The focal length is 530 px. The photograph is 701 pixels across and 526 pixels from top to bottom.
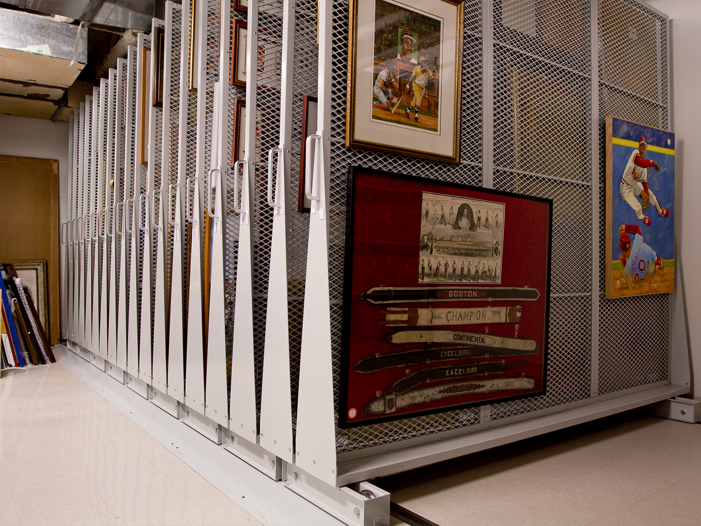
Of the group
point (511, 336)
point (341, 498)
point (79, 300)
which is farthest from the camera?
point (79, 300)

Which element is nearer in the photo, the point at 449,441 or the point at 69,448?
the point at 449,441

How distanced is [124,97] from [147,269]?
205 centimetres

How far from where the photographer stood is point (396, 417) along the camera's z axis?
7.60 feet

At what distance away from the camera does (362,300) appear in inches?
86.9

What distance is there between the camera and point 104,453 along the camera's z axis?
9.89 ft

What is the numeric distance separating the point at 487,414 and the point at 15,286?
240 inches

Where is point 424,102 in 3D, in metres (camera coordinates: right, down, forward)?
(0.35, -0.75, 2.45)

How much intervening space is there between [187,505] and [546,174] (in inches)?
102

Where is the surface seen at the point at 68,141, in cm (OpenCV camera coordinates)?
(-399, -172, 743)

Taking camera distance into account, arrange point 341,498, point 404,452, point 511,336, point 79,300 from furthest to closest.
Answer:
point 79,300 → point 511,336 → point 404,452 → point 341,498

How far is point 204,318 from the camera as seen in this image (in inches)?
117

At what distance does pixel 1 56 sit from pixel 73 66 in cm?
63

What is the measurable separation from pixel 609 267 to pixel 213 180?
2.53 meters

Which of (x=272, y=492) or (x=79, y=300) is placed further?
(x=79, y=300)

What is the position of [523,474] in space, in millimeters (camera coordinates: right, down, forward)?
(862, 1053, 2630)

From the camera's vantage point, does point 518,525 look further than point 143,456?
No

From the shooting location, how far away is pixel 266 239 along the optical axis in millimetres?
2531

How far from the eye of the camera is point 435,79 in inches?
98.3

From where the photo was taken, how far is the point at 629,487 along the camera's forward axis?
2.48 m

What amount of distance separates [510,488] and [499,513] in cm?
30

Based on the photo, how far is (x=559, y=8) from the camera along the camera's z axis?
323 centimetres

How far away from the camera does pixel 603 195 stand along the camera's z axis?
3454mm
